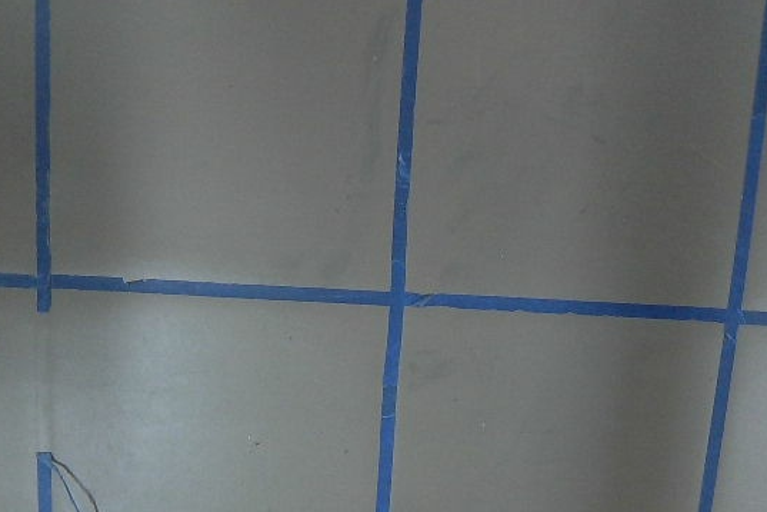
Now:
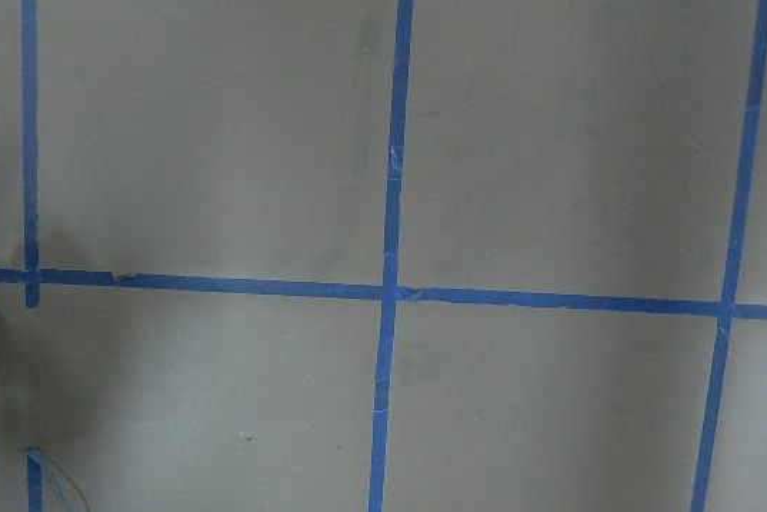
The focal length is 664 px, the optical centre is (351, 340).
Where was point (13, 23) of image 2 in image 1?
[26, 32]
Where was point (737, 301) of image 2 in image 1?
[744, 307]
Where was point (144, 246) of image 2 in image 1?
[155, 252]
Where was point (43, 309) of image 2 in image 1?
[54, 314]
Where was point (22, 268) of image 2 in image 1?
[34, 273]
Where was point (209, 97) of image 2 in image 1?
[219, 105]
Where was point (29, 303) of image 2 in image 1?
[40, 308]
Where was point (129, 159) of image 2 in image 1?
[140, 166]
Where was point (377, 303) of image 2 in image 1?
[385, 309]
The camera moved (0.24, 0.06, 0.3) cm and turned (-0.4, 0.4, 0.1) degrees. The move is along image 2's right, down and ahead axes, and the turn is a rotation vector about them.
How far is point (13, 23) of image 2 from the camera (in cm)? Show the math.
Same point in image 1: (26, 32)
Lens distortion: small
Corrected for the turn = (26, 32) rotated by (0.4, -0.4, -0.1) degrees = (19, 26)
Parallax in x = 19 - 13 = 6 px, too small to triangulate
Depth ≈ 42.7 cm
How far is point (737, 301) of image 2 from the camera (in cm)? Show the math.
Same point in image 1: (744, 307)
Lens distortion: small
Corrected for the turn = (744, 307) rotated by (0.4, -0.4, -0.1) degrees = (738, 302)
Parallax in x = 738 - 737 = 1 px, too small to triangulate
Depth ≈ 46.6 cm
